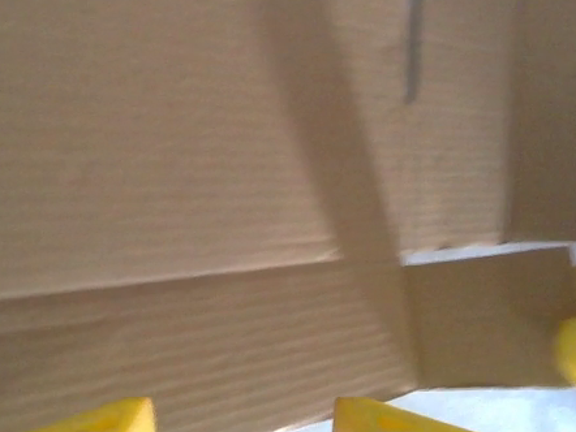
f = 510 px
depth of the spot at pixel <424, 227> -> 0.200 metres
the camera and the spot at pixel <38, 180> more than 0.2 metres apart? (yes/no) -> no
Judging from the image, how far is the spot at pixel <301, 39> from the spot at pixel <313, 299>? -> 0.082 metres
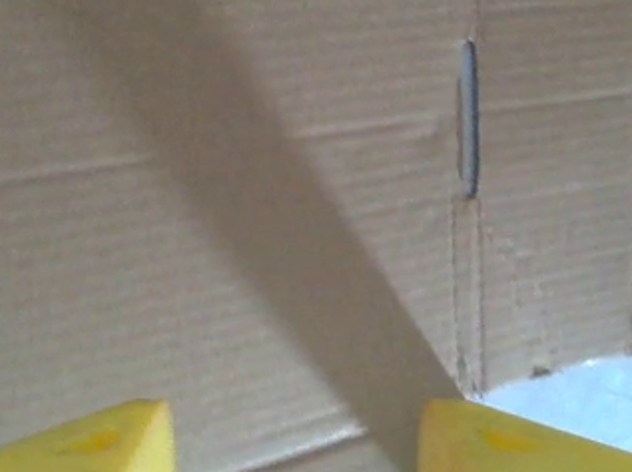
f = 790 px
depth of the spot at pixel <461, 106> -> 0.191 metres
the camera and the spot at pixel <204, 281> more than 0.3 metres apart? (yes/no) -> no
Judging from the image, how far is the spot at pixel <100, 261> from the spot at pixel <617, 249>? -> 0.146 metres
